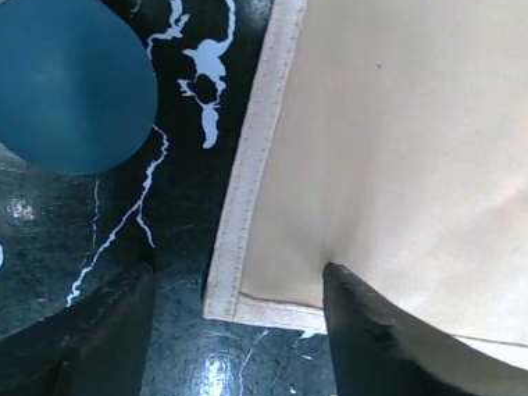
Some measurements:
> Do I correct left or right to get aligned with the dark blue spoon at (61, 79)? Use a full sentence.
The lateral correction needed for the dark blue spoon at (61, 79) is to the left.
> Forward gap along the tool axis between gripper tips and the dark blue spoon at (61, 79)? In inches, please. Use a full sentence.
The axial distance from the jaws to the dark blue spoon at (61, 79) is 0.6 inches.
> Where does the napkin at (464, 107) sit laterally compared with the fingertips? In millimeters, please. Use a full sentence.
The off-center distance of the napkin at (464, 107) from the gripper centerline is 59 millimeters to the right.
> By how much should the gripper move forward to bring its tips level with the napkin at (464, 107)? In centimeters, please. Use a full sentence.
The remaining forward travel before the fingers are even with the napkin at (464, 107) is 2.9 centimeters.
